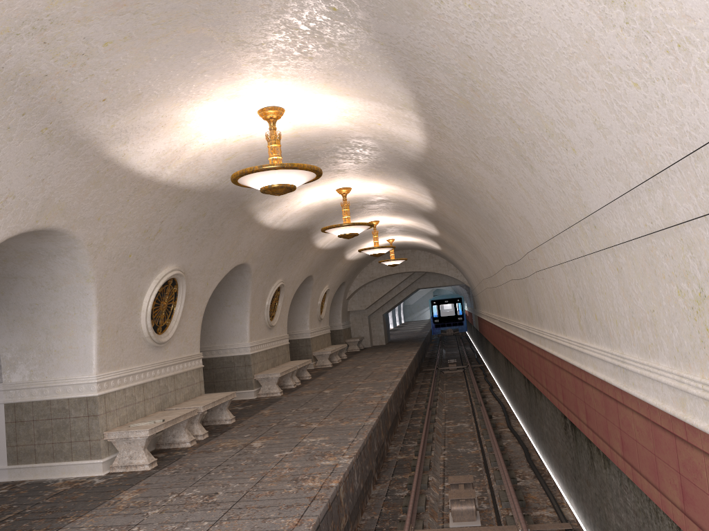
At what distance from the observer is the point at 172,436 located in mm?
8872

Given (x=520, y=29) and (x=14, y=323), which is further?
(x=14, y=323)

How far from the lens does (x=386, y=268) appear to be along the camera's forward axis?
84.7 feet

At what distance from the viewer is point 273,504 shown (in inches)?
224

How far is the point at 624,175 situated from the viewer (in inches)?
122

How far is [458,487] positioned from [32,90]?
280 inches

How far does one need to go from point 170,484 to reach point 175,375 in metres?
3.21

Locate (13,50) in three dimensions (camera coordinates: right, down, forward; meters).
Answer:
(-2.38, -1.50, 4.29)

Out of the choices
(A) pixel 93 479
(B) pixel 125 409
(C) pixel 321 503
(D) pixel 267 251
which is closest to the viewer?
(C) pixel 321 503

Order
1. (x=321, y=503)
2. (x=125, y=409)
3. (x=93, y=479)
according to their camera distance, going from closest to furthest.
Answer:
(x=321, y=503) → (x=93, y=479) → (x=125, y=409)

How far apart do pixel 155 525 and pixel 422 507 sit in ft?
12.7

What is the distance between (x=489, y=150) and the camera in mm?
5453

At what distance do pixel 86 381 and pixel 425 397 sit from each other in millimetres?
11889

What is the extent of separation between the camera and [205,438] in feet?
30.6

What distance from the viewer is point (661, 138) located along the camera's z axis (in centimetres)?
252

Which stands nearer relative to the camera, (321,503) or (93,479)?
(321,503)

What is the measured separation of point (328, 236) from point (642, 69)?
13939 millimetres

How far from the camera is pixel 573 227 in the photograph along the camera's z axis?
181 inches

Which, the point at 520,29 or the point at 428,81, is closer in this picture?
the point at 520,29

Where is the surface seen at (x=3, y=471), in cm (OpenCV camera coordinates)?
(-445, 261, 777)

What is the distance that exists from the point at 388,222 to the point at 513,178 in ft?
37.2

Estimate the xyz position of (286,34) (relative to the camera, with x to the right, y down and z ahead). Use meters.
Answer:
(-0.54, -1.84, 4.87)

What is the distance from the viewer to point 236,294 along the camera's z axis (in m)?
13.4
